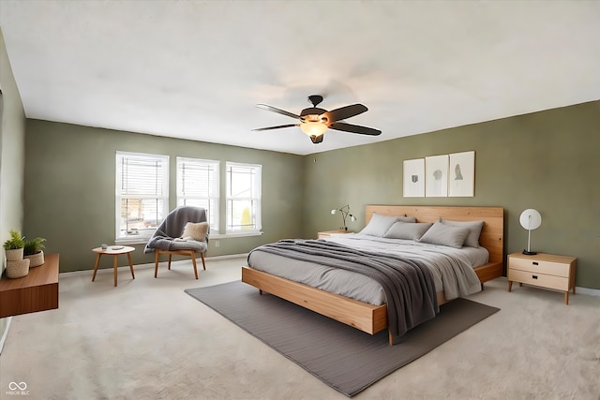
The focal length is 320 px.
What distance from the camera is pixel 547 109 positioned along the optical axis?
405 cm

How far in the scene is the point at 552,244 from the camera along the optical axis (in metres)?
4.04

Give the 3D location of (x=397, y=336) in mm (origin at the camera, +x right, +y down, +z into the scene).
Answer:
(802, 1120, 2621)

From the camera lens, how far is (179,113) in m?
4.20

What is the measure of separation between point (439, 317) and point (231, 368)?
208 centimetres

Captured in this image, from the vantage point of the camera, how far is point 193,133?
535 centimetres

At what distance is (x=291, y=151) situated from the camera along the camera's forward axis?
708 cm

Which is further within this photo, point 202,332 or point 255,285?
point 255,285

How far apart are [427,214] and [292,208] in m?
3.17

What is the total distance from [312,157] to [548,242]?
15.2ft

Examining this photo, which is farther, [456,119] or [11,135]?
[456,119]

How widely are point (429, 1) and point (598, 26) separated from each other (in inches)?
50.0

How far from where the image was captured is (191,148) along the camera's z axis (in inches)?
232

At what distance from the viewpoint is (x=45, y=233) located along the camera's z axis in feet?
15.0

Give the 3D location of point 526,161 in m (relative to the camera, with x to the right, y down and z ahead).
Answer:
(3.02, -0.51, 4.27)

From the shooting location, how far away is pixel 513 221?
4.39 meters

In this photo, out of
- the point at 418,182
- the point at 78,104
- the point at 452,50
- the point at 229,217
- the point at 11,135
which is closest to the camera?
the point at 452,50

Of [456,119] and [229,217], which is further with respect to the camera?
[229,217]

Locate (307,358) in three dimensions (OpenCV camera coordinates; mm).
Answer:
(59, 1174, 2373)

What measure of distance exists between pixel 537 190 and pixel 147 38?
15.4 ft

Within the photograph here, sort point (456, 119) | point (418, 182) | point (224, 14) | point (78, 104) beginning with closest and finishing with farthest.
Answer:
point (224, 14)
point (78, 104)
point (456, 119)
point (418, 182)

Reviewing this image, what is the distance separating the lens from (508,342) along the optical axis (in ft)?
8.59

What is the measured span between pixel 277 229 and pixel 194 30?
5289 millimetres
